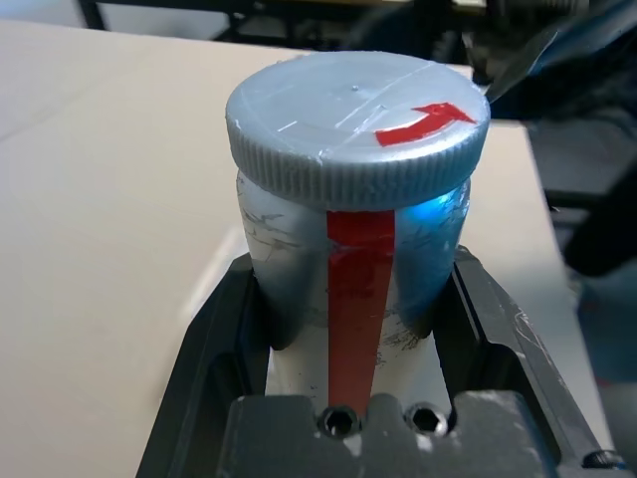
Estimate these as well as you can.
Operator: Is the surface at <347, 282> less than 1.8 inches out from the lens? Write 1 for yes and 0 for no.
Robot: 0
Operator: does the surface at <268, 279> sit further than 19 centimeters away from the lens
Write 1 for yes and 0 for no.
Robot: 0
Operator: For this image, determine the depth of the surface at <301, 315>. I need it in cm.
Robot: 9 centimeters
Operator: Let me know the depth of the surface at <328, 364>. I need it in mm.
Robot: 99 millimeters
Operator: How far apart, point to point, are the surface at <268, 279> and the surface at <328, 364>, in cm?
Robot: 3 centimeters
